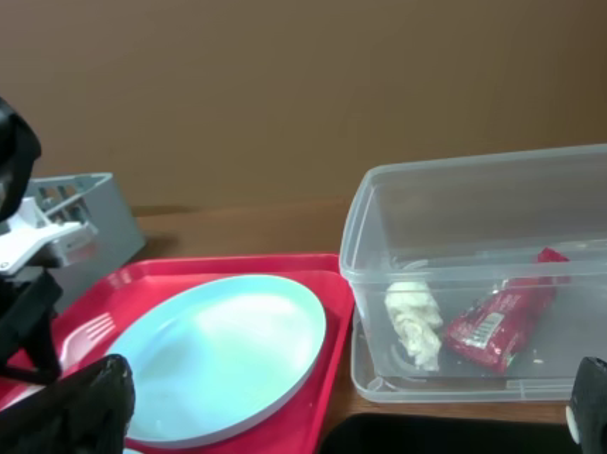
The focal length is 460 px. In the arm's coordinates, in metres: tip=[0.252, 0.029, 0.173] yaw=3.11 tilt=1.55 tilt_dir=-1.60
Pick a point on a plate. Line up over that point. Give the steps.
Plate: at (220, 350)
Where the gripper would land: below the picture
Offset right in the picture ≈ -0.142 m
Offset up in the picture ≈ 0.225 m
Picture right, in the arm's axes = (cos(yaw), sin(yaw)) = (cos(3.11), sin(3.11)) = (-1.000, 0.032)
Picture up, in the arm's axes = (-sin(yaw), cos(yaw)) = (-0.032, -1.000)
Move = offset right · picture right + offset up · picture up = -0.142 · (-1.000, 0.032) + 0.225 · (-0.032, -1.000) = (0.135, -0.230) m
Goal = tip + move = (0.252, 0.029) + (0.135, -0.230) = (0.387, -0.201) m
Length of the move = √(0.135² + (-0.230)²) = 0.267 m
Lined up already (within 0.02 m)? 0.267 ≥ 0.02, so no
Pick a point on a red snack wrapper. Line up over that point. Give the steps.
Red snack wrapper: at (487, 336)
Where the gripper would land: below the picture
Offset right in the picture ≈ 0.064 m
Offset up in the picture ≈ 0.156 m
Picture right, in the arm's axes = (cos(yaw), sin(yaw)) = (cos(3.11), sin(3.11)) = (-1.000, 0.032)
Picture up, in the arm's axes = (-sin(yaw), cos(yaw)) = (-0.032, -1.000)
Move = offset right · picture right + offset up · picture up = 0.064 · (-1.000, 0.032) + 0.156 · (-0.032, -1.000) = (-0.069, -0.154) m
Goal = tip + move = (0.252, 0.029) + (-0.069, -0.154) = (0.183, -0.125) m
Length of the move = √((-0.069)² + (-0.154)²) = 0.169 m
Lined up already (within 0.02 m)? 0.169 ≥ 0.02, so no
